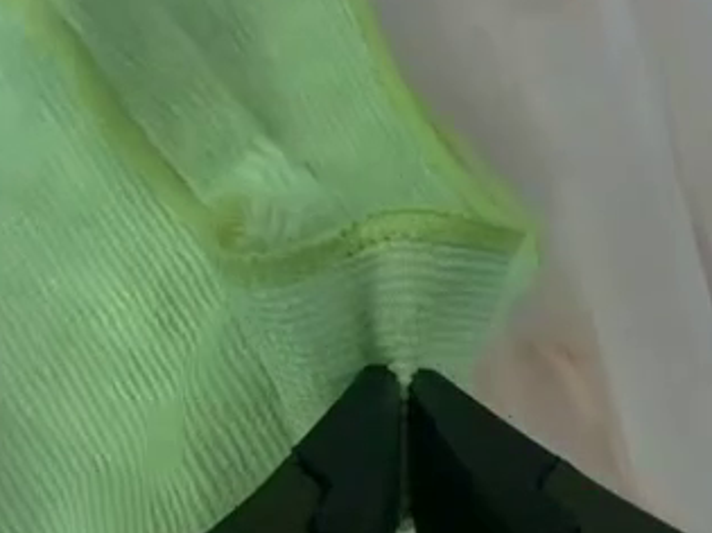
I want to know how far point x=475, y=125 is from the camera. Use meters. Maybe 0.192 m.
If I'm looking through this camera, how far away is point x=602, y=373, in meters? Point x=602, y=373 sits about 0.207 m away.
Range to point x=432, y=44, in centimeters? Close to 18.7 cm.
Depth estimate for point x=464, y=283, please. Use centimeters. About 12.7 cm.
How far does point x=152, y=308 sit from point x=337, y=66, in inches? About 2.7 in apart.
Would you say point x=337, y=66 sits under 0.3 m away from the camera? yes
